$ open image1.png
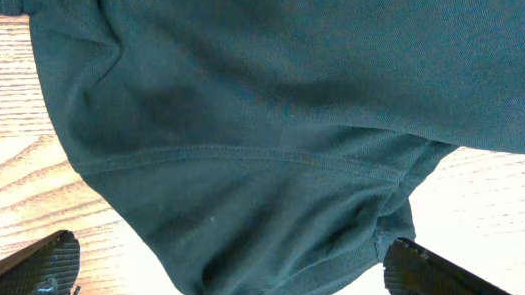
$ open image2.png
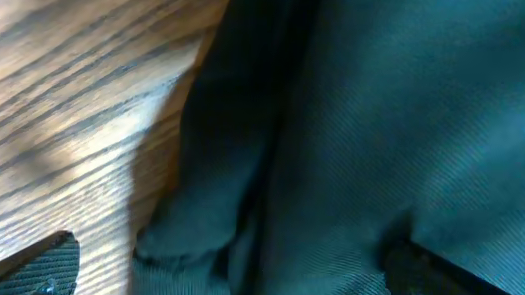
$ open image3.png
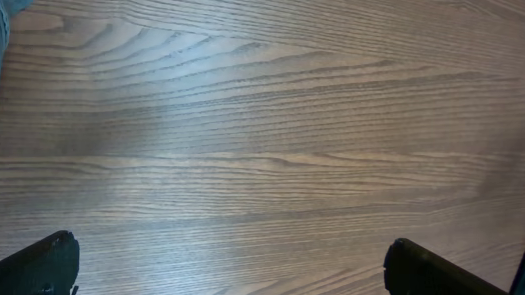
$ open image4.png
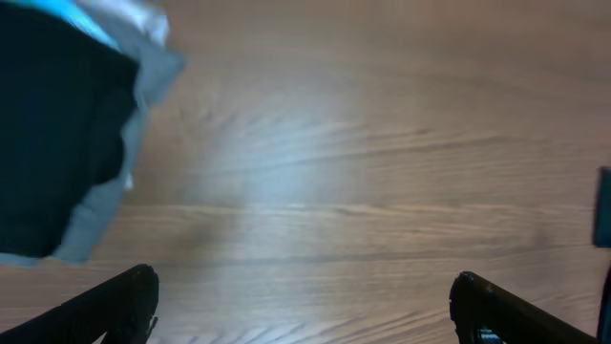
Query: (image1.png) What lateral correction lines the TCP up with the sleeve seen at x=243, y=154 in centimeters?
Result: 0.6 centimetres right
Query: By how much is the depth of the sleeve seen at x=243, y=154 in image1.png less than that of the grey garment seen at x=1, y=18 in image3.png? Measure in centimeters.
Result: 3.6 centimetres
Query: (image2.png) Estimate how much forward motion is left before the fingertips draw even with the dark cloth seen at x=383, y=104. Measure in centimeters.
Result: 0.8 centimetres
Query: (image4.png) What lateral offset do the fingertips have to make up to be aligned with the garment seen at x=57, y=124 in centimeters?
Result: 20.2 centimetres left
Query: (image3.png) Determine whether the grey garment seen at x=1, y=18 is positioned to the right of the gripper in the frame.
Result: no
